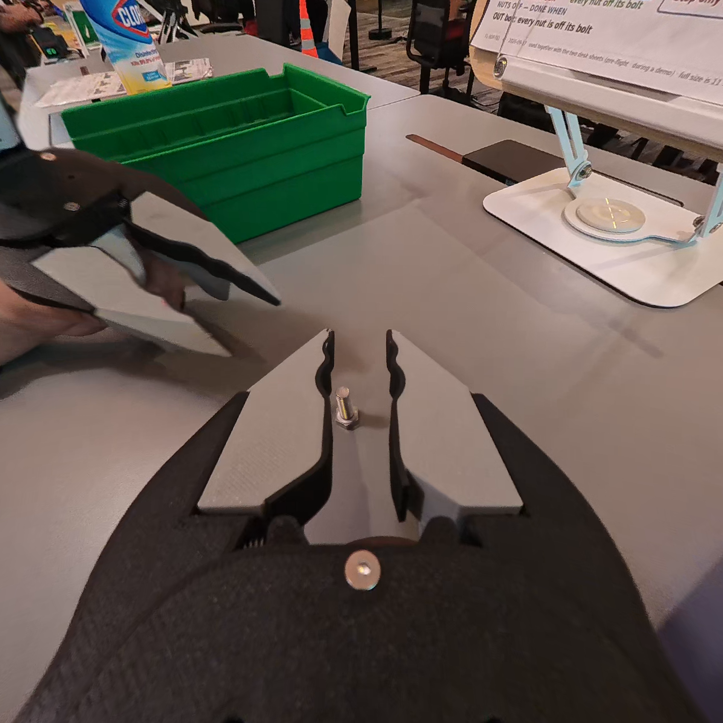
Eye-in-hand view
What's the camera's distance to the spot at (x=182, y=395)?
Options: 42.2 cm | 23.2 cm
23.2 cm
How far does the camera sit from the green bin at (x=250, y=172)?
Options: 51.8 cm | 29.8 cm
29.8 cm
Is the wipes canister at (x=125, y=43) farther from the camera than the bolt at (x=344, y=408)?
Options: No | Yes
Yes
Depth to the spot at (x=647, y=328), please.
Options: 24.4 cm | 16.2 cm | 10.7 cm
24.4 cm
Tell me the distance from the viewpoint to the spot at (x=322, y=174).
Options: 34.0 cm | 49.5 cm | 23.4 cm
34.0 cm
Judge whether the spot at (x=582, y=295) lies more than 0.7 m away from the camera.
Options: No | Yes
No
